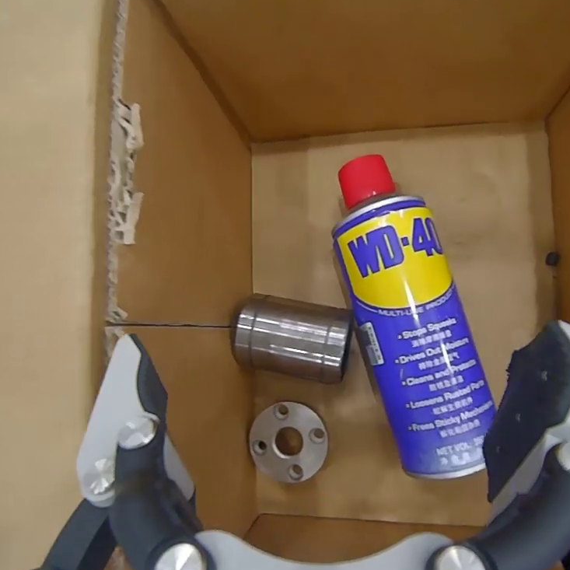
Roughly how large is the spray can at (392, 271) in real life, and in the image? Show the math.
True size: about 19.6 cm
Edge pixels: (355, 159), (461, 476)
Size in the image = sqrt((461 - 355)^2 + (476 - 159)^2) = 334 px
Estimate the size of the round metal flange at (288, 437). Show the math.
True size: about 5.6 cm
Edge pixels: (288, 402), (288, 482)
Size in the image = 482 - 402 = 80 px
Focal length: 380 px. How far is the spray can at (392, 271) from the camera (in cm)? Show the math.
Distance = focal length * true size / size in the image = 380 * 19.6 / 334 = 22.3 cm
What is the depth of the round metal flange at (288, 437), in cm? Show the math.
Distance = focal length * true size / size in the image = 380 * 5.6 / 80 = 26.6 cm
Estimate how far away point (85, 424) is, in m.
0.130
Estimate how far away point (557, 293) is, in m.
0.255
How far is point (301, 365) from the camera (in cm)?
24.0
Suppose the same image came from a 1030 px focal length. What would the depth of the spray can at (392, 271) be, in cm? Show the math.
Distance = focal length * true size / size in the image = 1030 * 19.6 / 334 = 60.4 cm
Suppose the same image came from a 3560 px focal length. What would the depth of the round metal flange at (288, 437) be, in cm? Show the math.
Distance = focal length * true size / size in the image = 3560 * 5.6 / 80 = 249.2 cm
